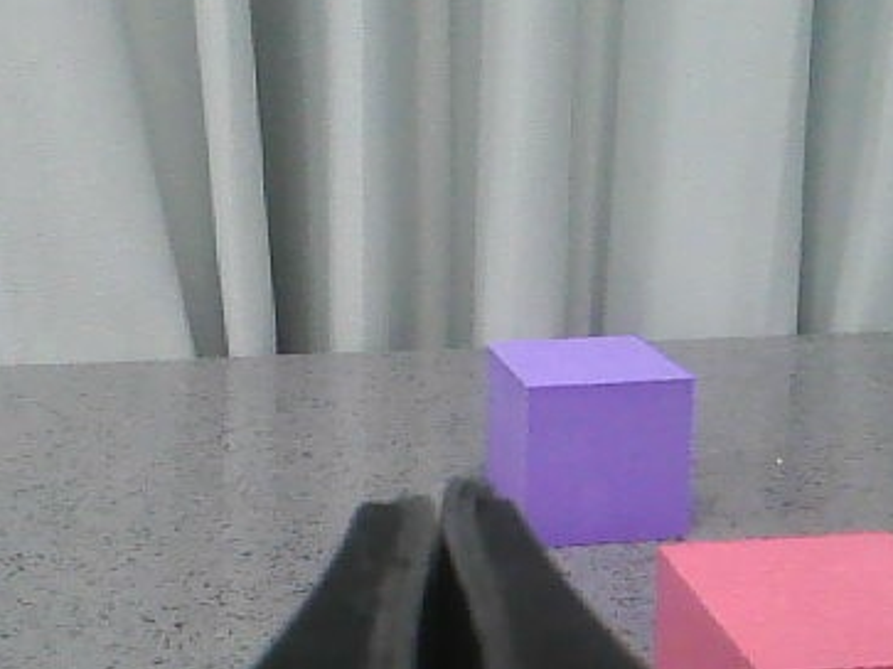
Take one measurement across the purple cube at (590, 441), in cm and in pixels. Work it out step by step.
Actual size ≈ 7.9 cm
Opposite edges: (590, 338), (590, 542)
Size in pixels = 542 − 338 = 204 px
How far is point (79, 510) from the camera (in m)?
0.460
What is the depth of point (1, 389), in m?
0.610
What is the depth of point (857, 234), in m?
0.718
